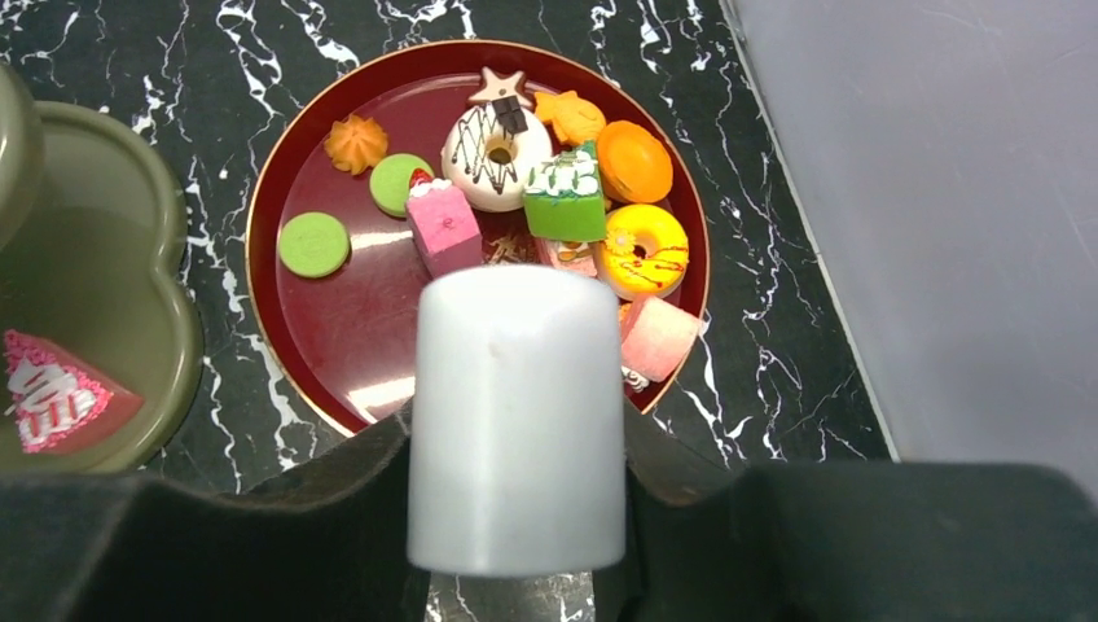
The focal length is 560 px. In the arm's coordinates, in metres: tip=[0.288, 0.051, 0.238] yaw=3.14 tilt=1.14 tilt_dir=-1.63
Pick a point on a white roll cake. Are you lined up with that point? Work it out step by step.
White roll cake: pixel (518, 389)
Going straight down, the gripper lands at: (520, 383)
Offset right in the image ≈ -0.004 m
Offset up in the image ≈ -0.008 m
Image right, in the arm's axes = (cos(yaw), sin(yaw)) = (cos(3.14), sin(3.14)) = (-1.000, 0.002)
Image up, in the arm's axes = (-sin(yaw), cos(yaw)) = (-0.002, -1.000)
Move = offset right × image right + offset up × image up = -0.004 × (-1.000, 0.002) + (-0.008) × (-0.002, -1.000) = (0.004, 0.008) m
New position = tip + move = (0.288, 0.051) + (0.004, 0.008) = (0.292, 0.059) m
Length of the move = √(0.004² + 0.008²) = 0.009 m
Lined up (within 0.02 m)? 0.009 < 0.02, so yes
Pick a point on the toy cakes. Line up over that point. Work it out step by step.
Toy cakes: pixel (488, 149)
Going straight down, the gripper lands at: (520, 383)
Offset right in the image ≈ -0.008 m
Offset up in the image ≈ 0.172 m
Image right, in the arm's axes = (cos(yaw), sin(yaw)) = (cos(3.14), sin(3.14)) = (-1.000, 0.002)
Image up, in the arm's axes = (-sin(yaw), cos(yaw)) = (-0.002, -1.000)
Move = offset right × image right + offset up × image up = -0.008 × (-1.000, 0.002) + 0.172 × (-0.002, -1.000) = (0.008, -0.172) m
New position = tip + move = (0.288, 0.051) + (0.008, -0.172) = (0.296, -0.121) m
Length of the move = √(0.008² + (-0.172)²) = 0.172 m
Lined up to begin with (within 0.02 m)? 0.172 ≥ 0.02, so no
